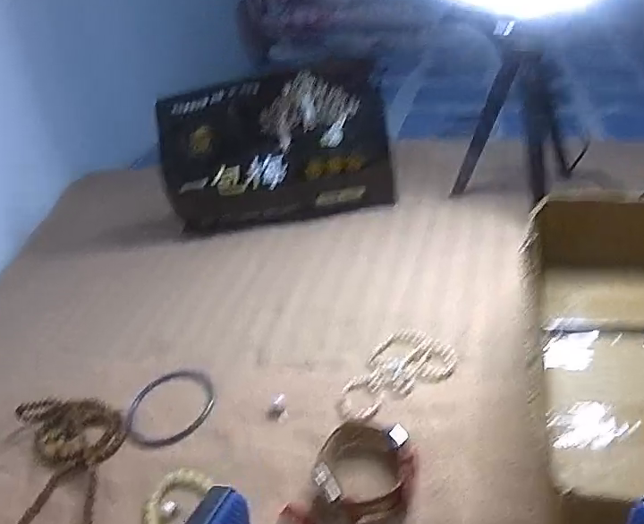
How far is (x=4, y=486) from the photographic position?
0.356 meters

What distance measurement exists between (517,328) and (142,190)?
54.5 cm

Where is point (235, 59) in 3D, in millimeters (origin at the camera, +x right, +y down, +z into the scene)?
(-222, -486, 1257)

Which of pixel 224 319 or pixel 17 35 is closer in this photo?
pixel 224 319

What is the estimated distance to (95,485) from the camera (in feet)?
1.109

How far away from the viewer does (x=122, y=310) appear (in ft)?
1.662

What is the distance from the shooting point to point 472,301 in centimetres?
41.2

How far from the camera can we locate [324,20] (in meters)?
1.199

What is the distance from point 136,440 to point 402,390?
0.194 metres

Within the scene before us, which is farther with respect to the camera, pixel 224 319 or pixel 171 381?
pixel 224 319

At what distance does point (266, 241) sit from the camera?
0.552m

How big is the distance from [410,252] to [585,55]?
32.72 inches

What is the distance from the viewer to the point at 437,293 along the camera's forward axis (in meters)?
0.428

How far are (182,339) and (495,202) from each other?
12.80 inches

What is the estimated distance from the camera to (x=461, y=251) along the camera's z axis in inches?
18.54

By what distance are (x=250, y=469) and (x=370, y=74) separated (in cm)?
37.8

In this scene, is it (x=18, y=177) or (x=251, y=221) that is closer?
(x=251, y=221)

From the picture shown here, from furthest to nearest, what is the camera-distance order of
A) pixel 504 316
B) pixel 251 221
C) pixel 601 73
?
1. pixel 601 73
2. pixel 251 221
3. pixel 504 316

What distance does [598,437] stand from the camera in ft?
0.902

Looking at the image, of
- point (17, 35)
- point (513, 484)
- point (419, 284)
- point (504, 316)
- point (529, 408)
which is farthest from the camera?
point (17, 35)

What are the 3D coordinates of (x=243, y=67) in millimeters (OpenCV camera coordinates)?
(-206, -478, 1295)

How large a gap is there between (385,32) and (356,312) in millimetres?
950

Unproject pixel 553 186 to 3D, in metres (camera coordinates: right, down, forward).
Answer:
(0.238, -0.084, 0.539)
